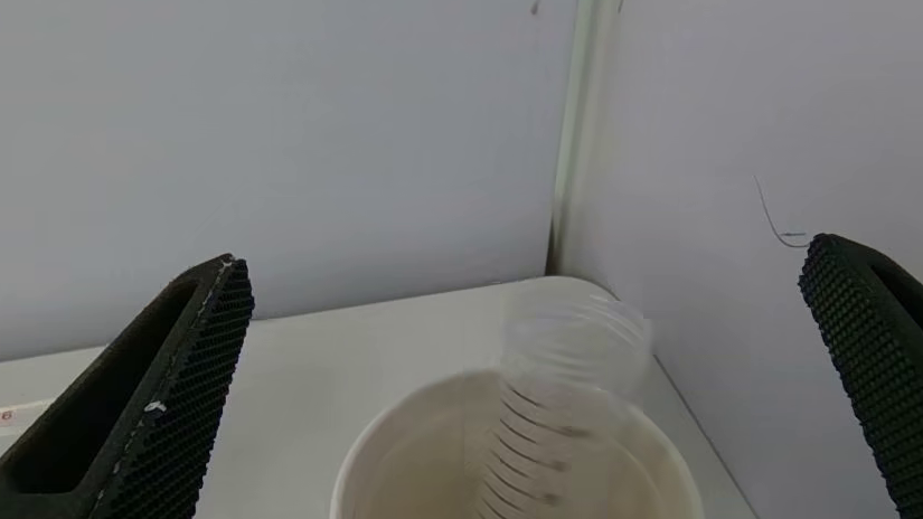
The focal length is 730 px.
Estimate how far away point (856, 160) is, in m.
0.18
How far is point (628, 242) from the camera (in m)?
0.32
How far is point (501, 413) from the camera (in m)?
0.18
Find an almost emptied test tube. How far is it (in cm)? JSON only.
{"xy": [576, 338], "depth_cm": 31.0}
